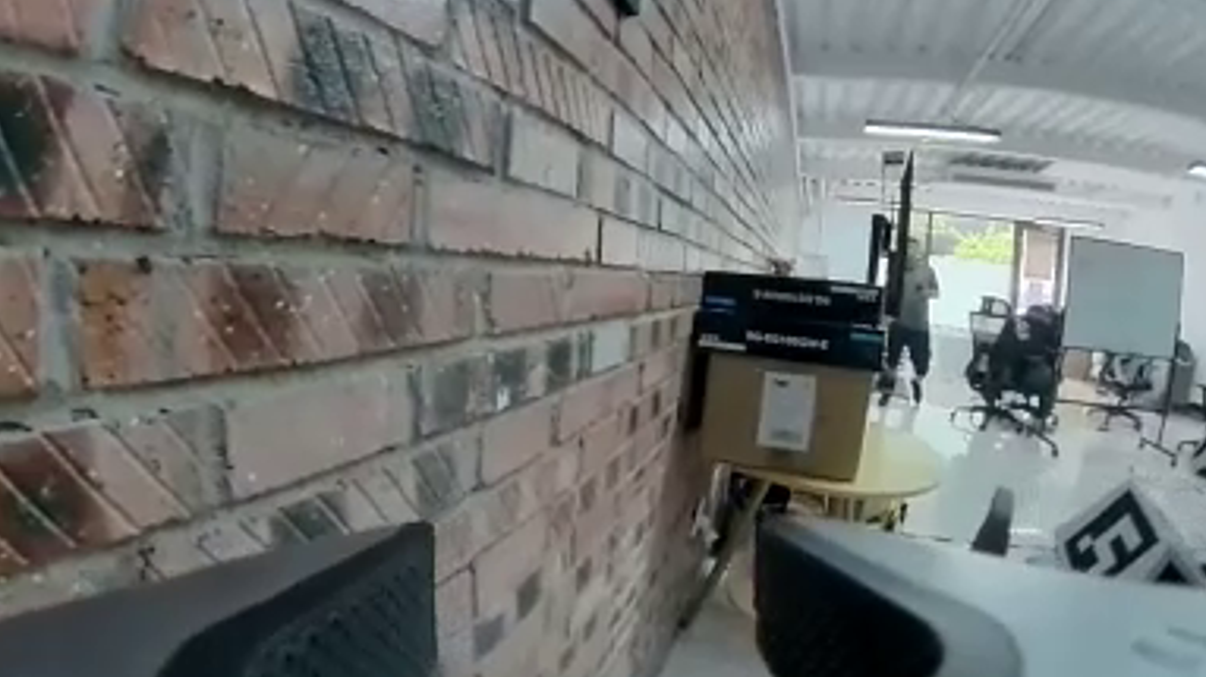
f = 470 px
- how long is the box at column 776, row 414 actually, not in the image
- approximately 31.7 cm
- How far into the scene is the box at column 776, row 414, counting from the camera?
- approximately 86.9 cm
